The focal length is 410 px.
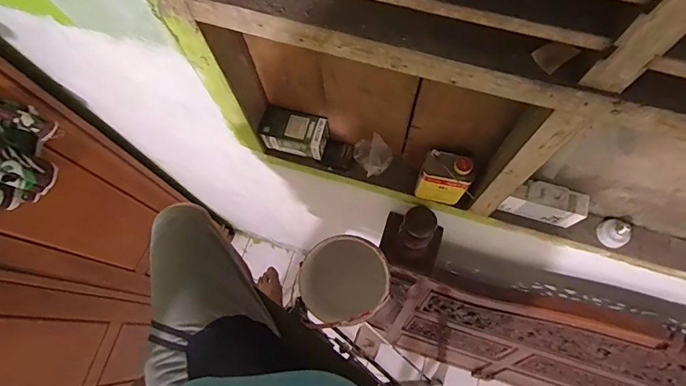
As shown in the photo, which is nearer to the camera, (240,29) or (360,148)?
(240,29)

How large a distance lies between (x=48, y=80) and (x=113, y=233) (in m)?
0.59

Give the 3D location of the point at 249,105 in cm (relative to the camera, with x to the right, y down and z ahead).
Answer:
(-22.4, -20.9, 97.3)

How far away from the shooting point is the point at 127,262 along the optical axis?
158.9cm

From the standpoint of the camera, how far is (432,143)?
0.92 metres

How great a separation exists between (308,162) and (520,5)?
0.70 m

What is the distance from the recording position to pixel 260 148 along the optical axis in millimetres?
1106

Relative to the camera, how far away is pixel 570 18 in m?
0.51

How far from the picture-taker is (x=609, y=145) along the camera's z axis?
76.1cm

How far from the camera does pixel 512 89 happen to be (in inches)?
21.88

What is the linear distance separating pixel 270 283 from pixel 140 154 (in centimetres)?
76.4

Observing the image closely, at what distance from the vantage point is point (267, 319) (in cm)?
68.5

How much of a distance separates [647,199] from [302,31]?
0.85 m

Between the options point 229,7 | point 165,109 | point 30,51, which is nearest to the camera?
point 229,7

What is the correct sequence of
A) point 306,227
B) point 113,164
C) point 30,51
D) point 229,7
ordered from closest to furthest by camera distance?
point 229,7
point 30,51
point 113,164
point 306,227

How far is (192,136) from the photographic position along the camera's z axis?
1.35 metres

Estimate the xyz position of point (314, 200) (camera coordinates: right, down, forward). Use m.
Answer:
(-0.106, 0.028, 1.518)

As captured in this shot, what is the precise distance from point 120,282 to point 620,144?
1.69 m

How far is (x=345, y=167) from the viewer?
3.567ft

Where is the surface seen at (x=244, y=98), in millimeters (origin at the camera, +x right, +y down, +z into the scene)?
(-230, -221, 950)

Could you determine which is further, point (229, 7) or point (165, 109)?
point (165, 109)

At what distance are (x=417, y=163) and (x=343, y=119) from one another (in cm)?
20.8

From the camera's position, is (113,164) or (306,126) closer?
(306,126)
